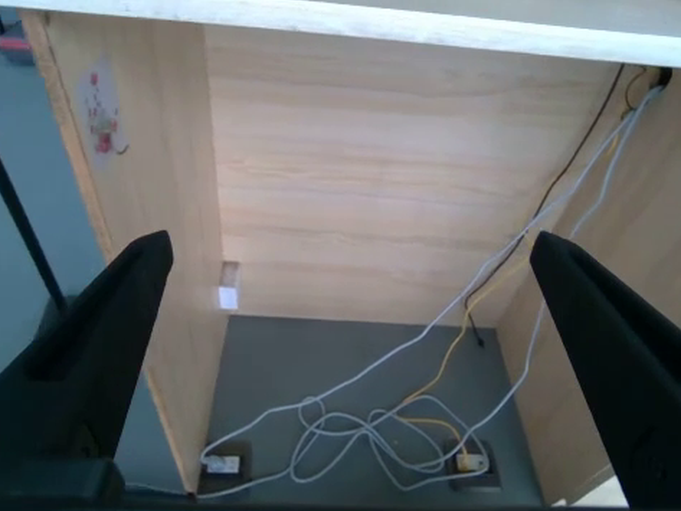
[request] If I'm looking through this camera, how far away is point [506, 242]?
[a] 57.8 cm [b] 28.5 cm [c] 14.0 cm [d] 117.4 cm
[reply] [d] 117.4 cm
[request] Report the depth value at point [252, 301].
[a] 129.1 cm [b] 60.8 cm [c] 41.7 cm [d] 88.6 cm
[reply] [a] 129.1 cm
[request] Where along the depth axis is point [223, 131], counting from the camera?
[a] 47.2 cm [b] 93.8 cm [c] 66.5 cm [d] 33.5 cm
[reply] [b] 93.8 cm
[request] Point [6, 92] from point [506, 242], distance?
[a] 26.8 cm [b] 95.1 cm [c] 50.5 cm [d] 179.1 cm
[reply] [d] 179.1 cm
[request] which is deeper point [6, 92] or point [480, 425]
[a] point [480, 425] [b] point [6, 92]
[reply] [b] point [6, 92]
